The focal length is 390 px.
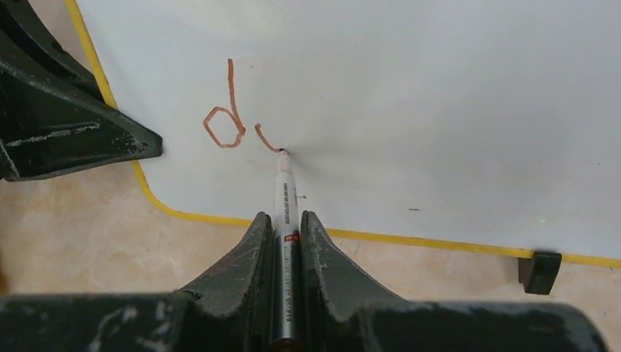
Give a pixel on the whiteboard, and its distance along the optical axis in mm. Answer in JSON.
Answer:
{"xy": [459, 57], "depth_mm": 166}

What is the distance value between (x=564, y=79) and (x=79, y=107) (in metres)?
0.241

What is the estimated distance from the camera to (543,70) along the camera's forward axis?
16.3cm

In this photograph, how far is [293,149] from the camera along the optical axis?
0.702 feet

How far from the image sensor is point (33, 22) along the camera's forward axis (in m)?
0.215

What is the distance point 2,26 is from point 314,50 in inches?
6.77

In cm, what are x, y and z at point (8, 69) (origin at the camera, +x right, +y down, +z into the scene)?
(-15.2, -5.3, 18.8)

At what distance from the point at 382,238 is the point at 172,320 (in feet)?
0.702

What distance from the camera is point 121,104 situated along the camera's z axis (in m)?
0.219

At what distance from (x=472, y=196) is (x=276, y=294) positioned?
14.6 centimetres

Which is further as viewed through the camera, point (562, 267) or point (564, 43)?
point (562, 267)

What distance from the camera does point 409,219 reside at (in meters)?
0.228

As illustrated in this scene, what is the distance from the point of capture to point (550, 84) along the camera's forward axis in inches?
6.53

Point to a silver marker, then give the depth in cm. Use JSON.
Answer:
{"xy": [284, 219], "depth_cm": 14.1}

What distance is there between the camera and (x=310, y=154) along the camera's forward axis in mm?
213

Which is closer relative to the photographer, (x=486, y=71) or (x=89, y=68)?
(x=486, y=71)

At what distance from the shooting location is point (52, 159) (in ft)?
0.743

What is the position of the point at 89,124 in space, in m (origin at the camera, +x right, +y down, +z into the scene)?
(-0.127, -0.030, 0.217)

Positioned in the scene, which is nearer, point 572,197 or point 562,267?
point 572,197
